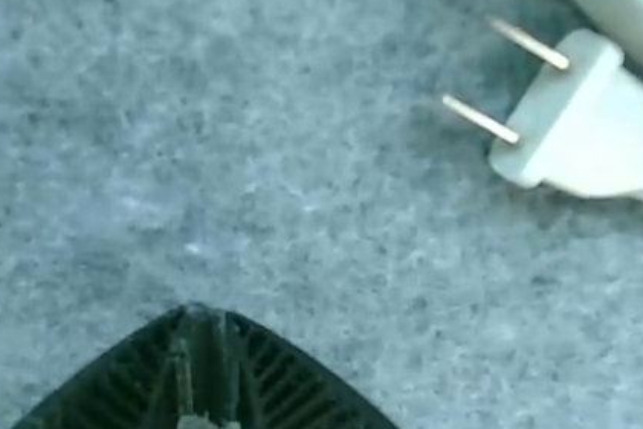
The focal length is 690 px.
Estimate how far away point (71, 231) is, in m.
0.115
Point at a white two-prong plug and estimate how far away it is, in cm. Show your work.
Position in the image: (588, 135)
Opposite edges: (580, 196), (616, 46)
Apparent span = √((616 - 580)² + (196 - 46)²) = 154 px
True span ≈ 2.3 cm
Distance from the camera = focal length × true span / apparent span = 690 × 2.3 / 154 = 10.3 cm
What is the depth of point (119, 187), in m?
0.113
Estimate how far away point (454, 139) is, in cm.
11.3
